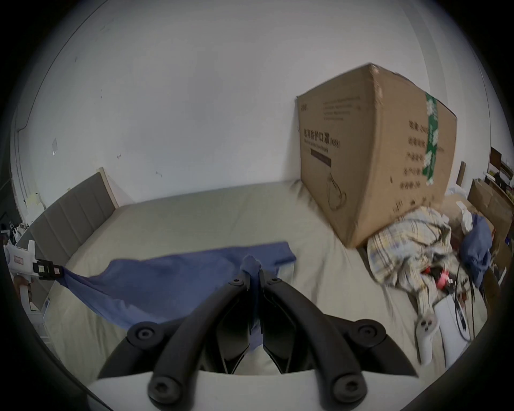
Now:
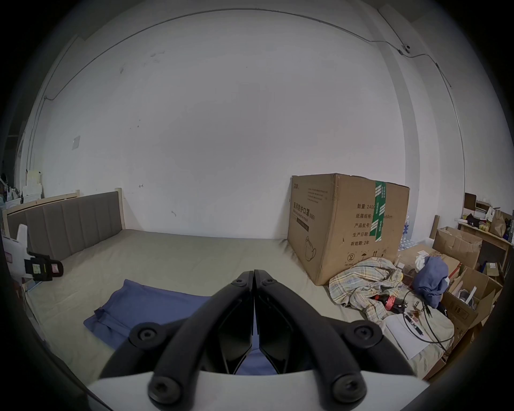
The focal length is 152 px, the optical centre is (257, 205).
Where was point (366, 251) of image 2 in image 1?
[415, 197]
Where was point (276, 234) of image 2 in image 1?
[285, 174]
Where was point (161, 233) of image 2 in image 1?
[152, 200]
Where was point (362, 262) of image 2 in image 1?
[411, 214]
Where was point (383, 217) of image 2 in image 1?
[436, 149]
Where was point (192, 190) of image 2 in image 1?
[172, 140]
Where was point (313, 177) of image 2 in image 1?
[328, 84]
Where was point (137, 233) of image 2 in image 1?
[129, 209]
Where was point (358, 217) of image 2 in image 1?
[411, 143]
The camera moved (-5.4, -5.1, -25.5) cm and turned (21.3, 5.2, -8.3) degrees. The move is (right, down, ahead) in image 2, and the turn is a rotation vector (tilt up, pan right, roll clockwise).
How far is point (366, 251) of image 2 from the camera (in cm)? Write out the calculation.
Same point in image 1: (415, 197)
Lens distortion: too large to triangulate
Depth by eye ≈ 57.3 cm
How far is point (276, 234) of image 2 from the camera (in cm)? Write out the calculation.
Same point in image 1: (285, 174)
Lens distortion: small
Without the rotation = (285, 174) rotated by (-21.3, -5.2, 8.3) degrees = (271, 234)
Shift in x = 271 - 276 = -5 px, too small to triangulate
Depth by eye ≈ 119.2 cm
